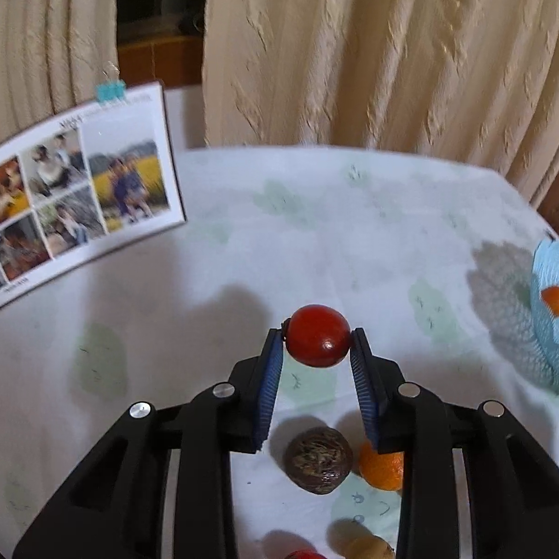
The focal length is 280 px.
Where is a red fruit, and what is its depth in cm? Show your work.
Position in the image: (317, 333)
Opposite edges: (285, 335), (350, 335)
Span in pixels = 350 - 285 = 65 px
Physical span: about 2.7 cm
Depth = focal length * physical span / span in pixels = 280 * 2.7 / 65 = 11.6 cm
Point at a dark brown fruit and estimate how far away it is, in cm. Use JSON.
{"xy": [317, 460], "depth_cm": 12.6}
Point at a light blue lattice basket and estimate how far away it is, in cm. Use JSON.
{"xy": [558, 264], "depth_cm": 26.5}
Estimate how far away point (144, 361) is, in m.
0.164
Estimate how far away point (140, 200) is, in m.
0.221
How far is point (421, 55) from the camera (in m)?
0.469
